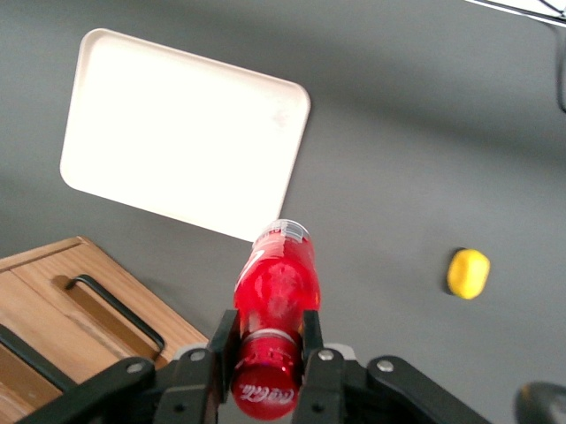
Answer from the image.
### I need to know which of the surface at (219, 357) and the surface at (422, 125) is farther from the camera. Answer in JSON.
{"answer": "surface at (422, 125)"}

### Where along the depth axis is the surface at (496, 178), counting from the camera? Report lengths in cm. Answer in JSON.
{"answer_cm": 54.6}

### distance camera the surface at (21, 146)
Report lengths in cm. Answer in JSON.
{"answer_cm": 58.2}

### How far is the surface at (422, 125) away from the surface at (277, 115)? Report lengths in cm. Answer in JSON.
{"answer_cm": 23.2}

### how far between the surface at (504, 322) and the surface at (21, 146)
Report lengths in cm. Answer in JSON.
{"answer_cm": 88.7}

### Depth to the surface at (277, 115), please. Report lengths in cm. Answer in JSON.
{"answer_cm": 54.8}

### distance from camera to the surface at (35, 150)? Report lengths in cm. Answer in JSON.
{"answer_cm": 58.2}

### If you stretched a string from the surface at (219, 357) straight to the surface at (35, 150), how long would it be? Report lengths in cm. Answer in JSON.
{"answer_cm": 64.0}

